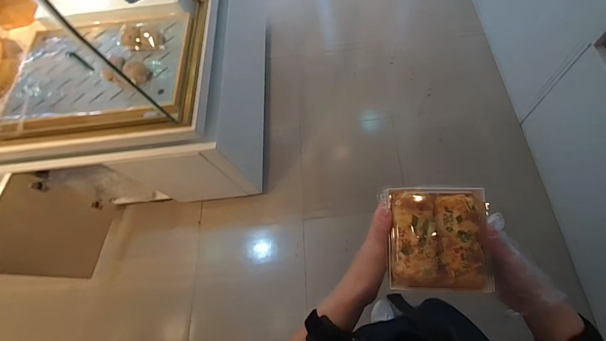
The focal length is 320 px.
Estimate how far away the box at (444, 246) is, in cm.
38.4
